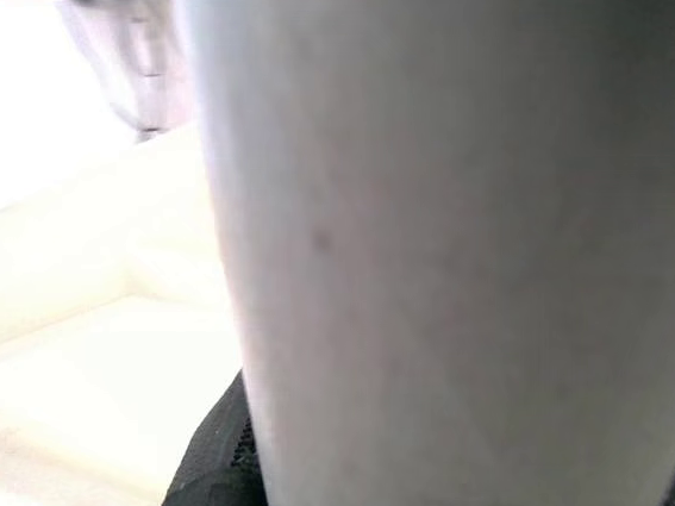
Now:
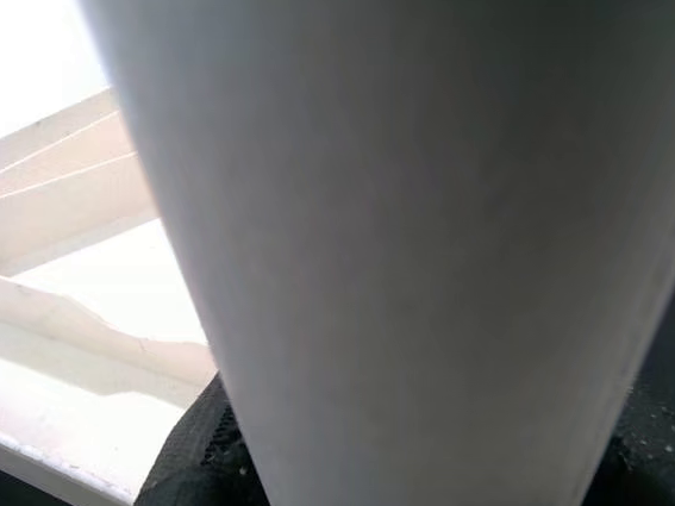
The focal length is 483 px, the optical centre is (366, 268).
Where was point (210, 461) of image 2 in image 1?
on the gripper
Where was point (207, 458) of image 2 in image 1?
on the gripper
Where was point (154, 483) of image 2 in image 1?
on the gripper
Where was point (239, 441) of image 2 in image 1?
on the gripper
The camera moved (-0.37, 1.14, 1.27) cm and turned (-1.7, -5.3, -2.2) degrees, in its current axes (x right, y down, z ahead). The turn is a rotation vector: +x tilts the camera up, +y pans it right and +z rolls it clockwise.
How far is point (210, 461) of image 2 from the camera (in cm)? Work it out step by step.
Match in image 1: it moves with the camera, so can't triangulate
Estimated depth ~ 6.1 cm
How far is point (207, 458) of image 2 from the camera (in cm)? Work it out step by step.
Match in image 1: it moves with the camera, so can't triangulate
Estimated depth ~ 6.2 cm
